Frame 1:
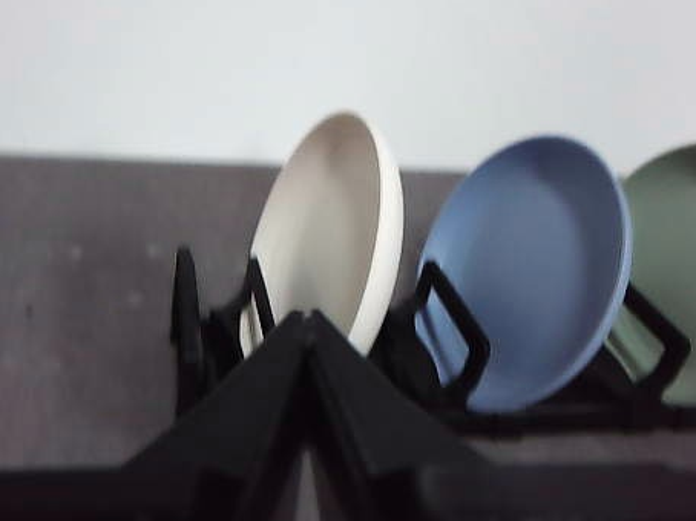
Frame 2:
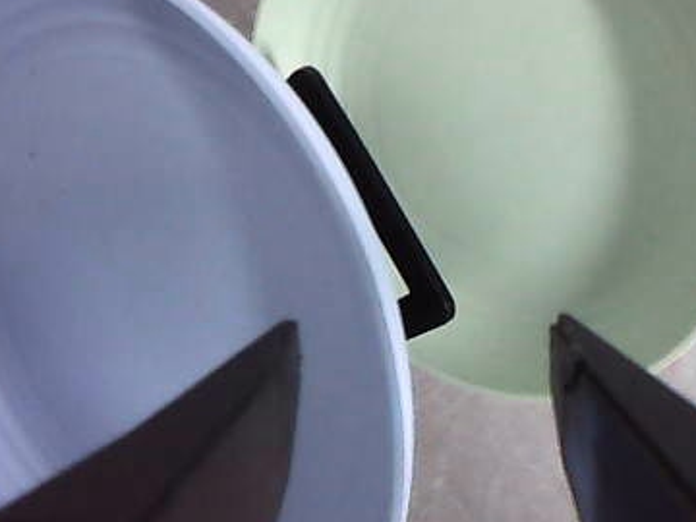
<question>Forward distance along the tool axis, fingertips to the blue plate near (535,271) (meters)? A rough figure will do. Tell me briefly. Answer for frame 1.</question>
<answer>0.33m more.</answer>
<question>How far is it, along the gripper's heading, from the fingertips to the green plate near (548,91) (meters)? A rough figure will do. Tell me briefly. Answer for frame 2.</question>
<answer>0.20m along the approach axis.</answer>
